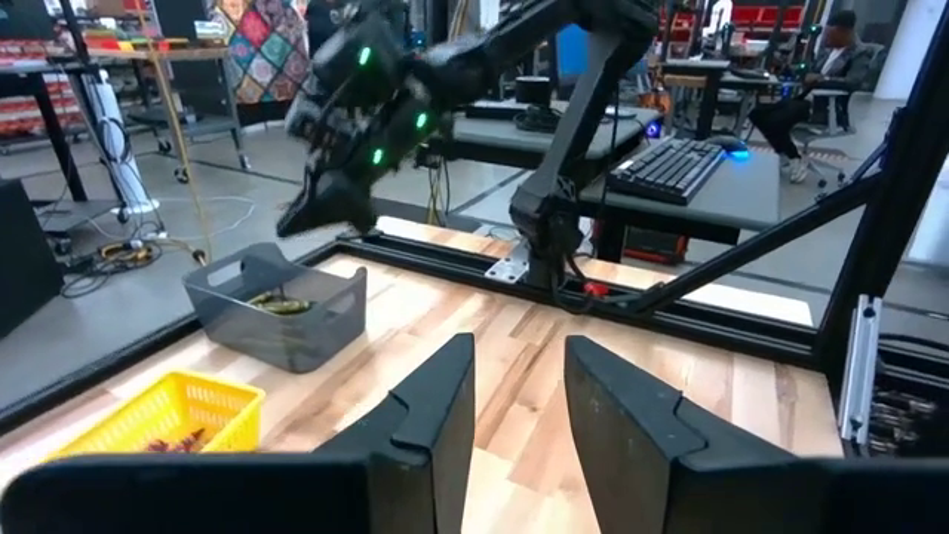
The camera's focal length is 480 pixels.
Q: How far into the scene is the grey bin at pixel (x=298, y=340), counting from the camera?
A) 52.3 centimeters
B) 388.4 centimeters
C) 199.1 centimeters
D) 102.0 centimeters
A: A) 52.3 centimeters
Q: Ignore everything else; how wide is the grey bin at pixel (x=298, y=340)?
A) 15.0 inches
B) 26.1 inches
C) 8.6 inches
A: C) 8.6 inches
